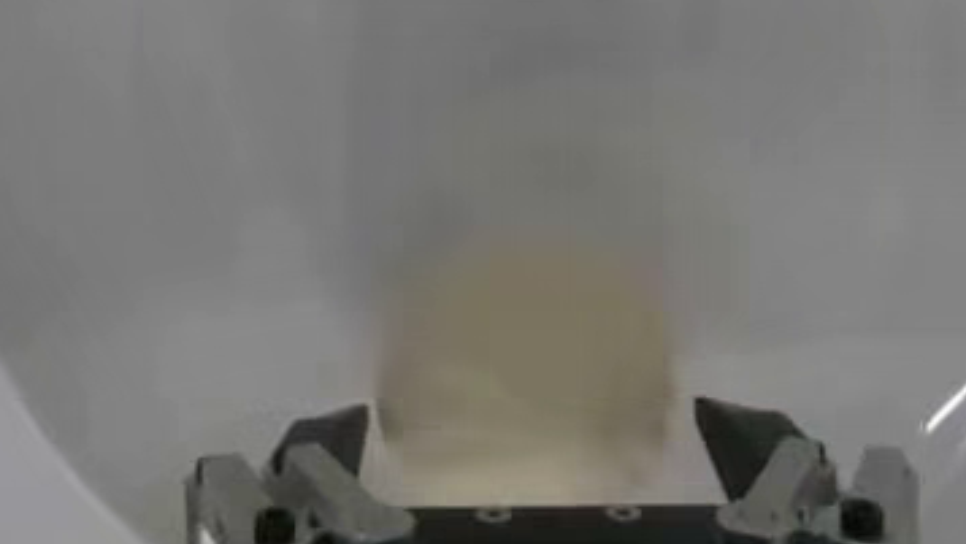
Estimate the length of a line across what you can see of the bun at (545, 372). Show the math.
Physical size: about 8.4 cm
Opposite edges: (380, 372), (675, 372)
Size in the image = 675 - 380 = 295 px
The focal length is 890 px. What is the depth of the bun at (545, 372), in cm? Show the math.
Distance = focal length * physical size / size in the image = 890 * 8.4 / 295 = 25.3 cm
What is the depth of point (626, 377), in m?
0.251
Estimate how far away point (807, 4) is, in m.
0.258
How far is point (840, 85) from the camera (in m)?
0.262
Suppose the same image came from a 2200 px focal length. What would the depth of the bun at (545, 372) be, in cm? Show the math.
Distance = focal length * physical size / size in the image = 2200 * 8.4 / 295 = 62.6 cm
